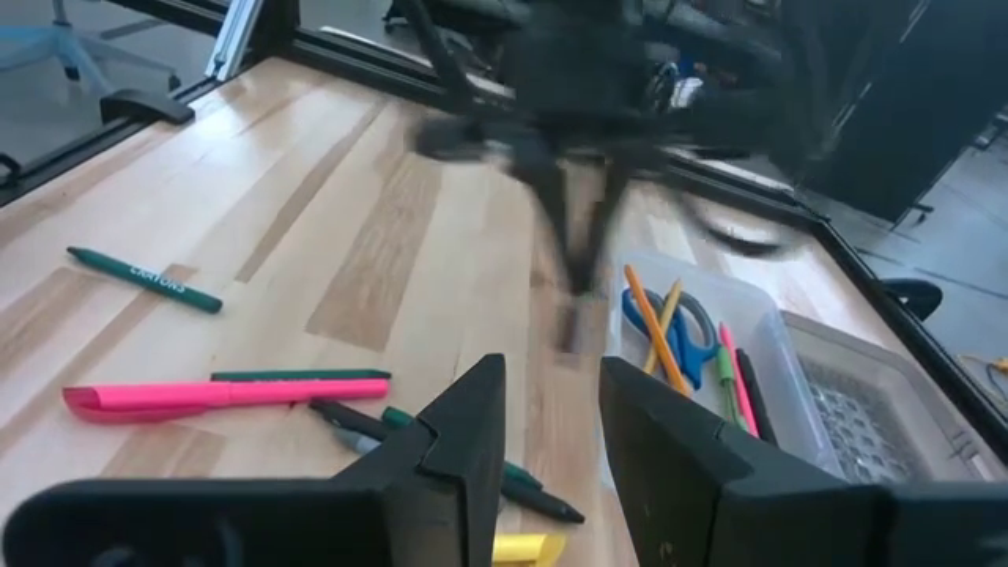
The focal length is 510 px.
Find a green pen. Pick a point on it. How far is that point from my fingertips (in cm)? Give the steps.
Where the fingertips would meet: pixel (557, 374), depth: about 10.9 cm
Green pen: pixel (92, 259), depth: about 27.7 cm
Ahead = object depth - fingertip depth = 27.7 - 10.9 = 16.8 cm
Right of the fingertips: about -23.8 cm
Down from the fingertips: about -3.4 cm
Straight-line distance = sqrt(ahead^2 + right^2 + down^2) = sqrt(16.8^2 + (-23.8)^2 + (-3.4)^2) = 29.3 cm
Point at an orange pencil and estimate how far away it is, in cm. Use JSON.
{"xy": [652, 323], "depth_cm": 35.7}
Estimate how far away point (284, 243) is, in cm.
34.4
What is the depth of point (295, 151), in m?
0.438
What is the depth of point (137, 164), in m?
0.360
